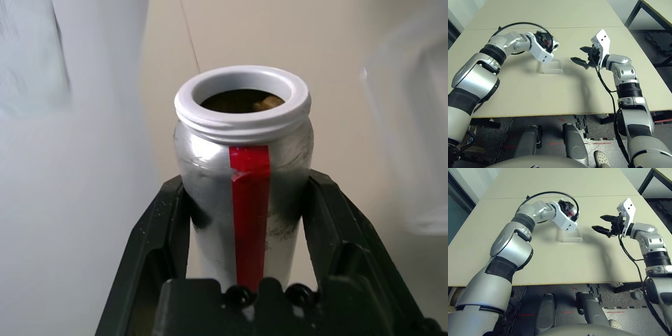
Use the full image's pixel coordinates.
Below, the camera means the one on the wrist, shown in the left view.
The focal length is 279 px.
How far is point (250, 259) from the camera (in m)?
0.109
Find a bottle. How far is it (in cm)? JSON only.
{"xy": [242, 176], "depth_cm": 8.6}
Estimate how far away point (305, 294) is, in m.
0.064
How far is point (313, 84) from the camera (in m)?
0.247
